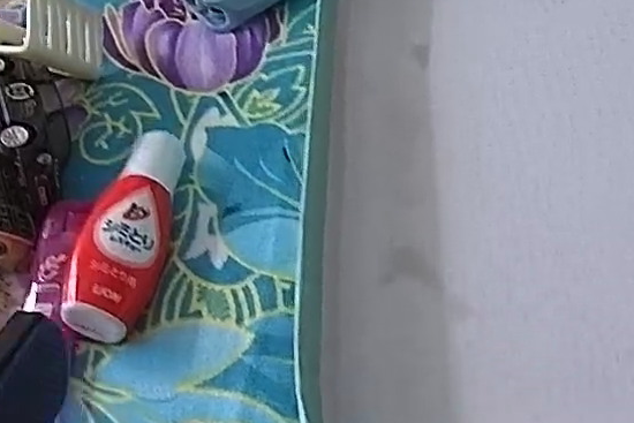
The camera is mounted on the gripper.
open gripper how much for the red stain-remover bottle at <117, 259>? Answer: 27mm
Work out how far the red stain-remover bottle at <117, 259> is from the camera's viewpoint. Answer: 200mm
